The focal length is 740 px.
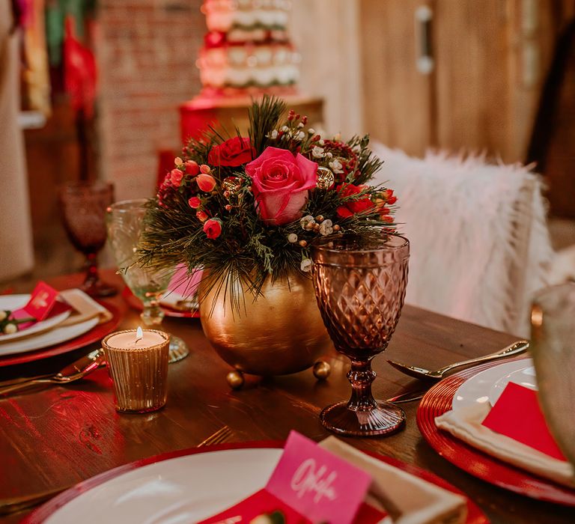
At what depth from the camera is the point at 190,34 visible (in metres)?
4.20

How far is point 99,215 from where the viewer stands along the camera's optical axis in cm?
132

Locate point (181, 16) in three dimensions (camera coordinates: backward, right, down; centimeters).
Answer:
(-414, -59, -138)

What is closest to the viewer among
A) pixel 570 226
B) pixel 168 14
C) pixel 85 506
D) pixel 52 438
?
pixel 85 506

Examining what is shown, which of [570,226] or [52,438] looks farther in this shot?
[570,226]

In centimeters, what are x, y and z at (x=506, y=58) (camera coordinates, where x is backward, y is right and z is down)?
(-398, 118, -110)

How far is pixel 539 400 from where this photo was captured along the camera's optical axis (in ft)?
1.54

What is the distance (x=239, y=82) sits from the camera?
3465 millimetres

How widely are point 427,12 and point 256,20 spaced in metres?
1.16

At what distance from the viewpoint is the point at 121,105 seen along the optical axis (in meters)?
4.04

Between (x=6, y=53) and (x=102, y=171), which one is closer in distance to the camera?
(x=6, y=53)

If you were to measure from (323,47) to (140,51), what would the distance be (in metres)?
1.04

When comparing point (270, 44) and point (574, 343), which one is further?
point (270, 44)

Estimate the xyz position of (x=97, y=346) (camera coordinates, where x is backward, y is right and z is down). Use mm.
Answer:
(-1064, -274, 123)

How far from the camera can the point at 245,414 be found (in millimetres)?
810

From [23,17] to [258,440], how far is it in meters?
3.04

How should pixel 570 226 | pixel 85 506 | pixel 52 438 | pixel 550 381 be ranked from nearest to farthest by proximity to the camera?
pixel 550 381, pixel 85 506, pixel 52 438, pixel 570 226

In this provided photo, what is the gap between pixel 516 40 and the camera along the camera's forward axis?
3.91 metres

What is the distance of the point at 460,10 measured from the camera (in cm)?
400

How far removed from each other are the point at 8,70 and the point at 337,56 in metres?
2.06

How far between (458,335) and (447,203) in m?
0.58

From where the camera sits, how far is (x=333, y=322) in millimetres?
749

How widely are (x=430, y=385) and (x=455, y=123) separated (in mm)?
3572
